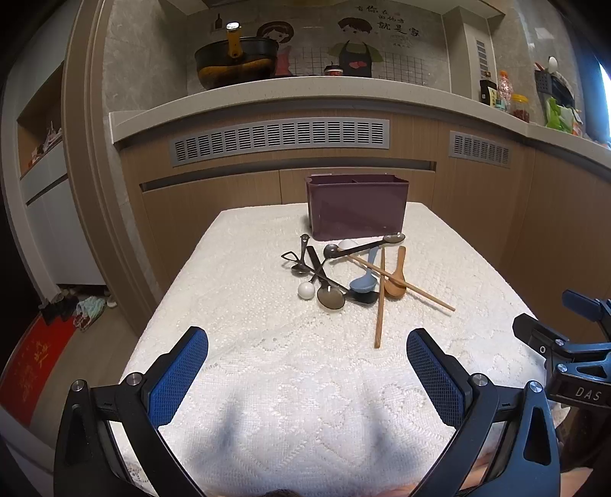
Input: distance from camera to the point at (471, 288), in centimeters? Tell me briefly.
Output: The range from the camera to the point at (471, 288) is 28.0 cm.
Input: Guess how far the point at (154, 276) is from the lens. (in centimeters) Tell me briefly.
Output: From the viewpoint of this photo, the point at (154, 276) is 71.6 cm away.
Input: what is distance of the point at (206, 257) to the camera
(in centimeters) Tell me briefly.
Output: The point at (206, 257) appears at a camera distance of 39.0 cm.
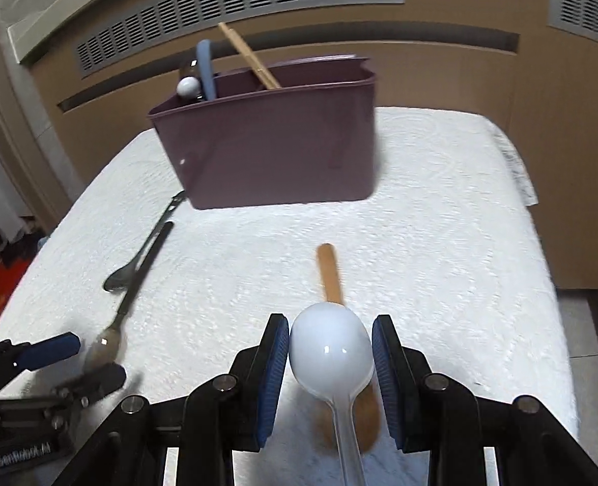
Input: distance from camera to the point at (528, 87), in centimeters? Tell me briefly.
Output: The range from the camera to the point at (528, 87) is 29.4 cm.
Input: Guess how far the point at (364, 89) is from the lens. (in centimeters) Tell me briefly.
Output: From the viewpoint of this photo, the point at (364, 89) is 18.7 cm away.
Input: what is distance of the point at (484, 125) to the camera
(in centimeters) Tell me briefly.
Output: The point at (484, 125) appears at a camera distance of 32.0 cm.
